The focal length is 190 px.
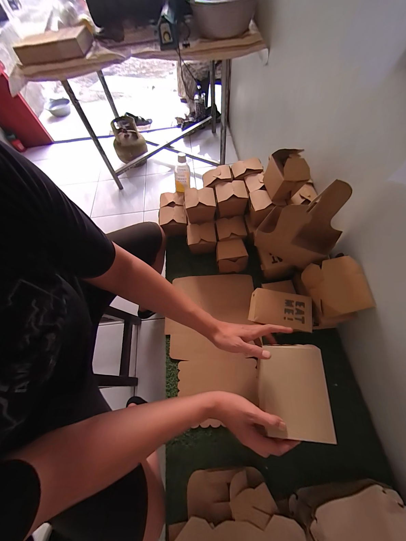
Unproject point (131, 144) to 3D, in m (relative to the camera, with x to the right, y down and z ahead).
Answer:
(-0.566, -0.999, 1.539)

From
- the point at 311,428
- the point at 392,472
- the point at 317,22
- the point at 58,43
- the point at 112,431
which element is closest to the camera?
the point at 112,431

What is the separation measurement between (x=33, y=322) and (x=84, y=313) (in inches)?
9.69

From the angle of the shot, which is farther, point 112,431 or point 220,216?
point 220,216

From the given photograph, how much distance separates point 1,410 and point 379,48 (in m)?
1.441

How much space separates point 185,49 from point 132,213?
0.943 m

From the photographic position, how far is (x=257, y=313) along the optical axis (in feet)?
1.715

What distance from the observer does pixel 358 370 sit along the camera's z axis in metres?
0.494

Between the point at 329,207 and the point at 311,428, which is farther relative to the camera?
the point at 329,207

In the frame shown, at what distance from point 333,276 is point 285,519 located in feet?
1.697

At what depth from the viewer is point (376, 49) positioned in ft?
2.426

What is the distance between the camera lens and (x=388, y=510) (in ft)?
1.261

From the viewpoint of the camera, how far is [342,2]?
0.642 m

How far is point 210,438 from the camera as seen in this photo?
48.4 cm

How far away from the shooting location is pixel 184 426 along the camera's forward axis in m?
0.364

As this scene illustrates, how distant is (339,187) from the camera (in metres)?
0.392

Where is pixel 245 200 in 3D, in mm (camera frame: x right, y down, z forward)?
(137, -225, 627)

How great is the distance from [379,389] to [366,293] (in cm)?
24.1

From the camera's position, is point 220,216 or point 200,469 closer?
point 200,469

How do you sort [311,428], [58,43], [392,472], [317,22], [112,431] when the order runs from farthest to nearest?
[58,43]
[317,22]
[392,472]
[311,428]
[112,431]

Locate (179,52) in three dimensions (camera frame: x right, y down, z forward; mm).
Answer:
(-106, -972, 866)

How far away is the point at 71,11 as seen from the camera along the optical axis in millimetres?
1002

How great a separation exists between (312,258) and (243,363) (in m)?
0.344
